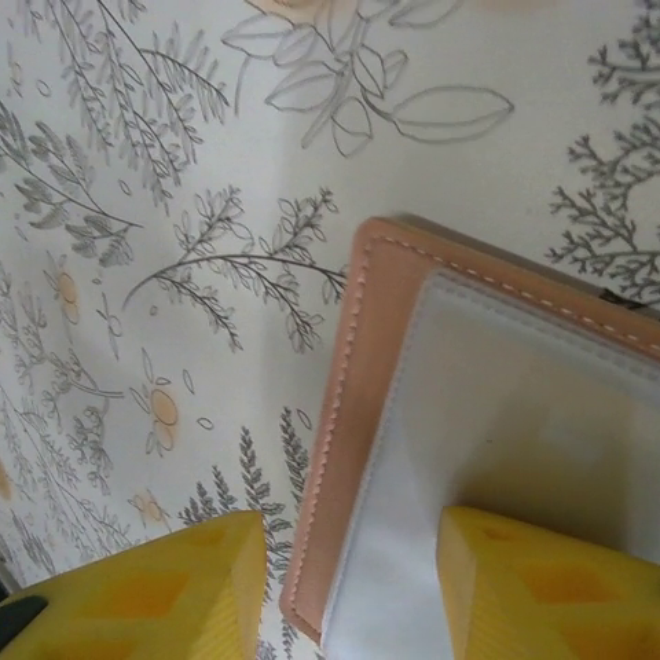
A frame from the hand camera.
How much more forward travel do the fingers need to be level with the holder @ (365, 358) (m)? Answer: 0.019 metres
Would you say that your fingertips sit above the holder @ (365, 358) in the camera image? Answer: no
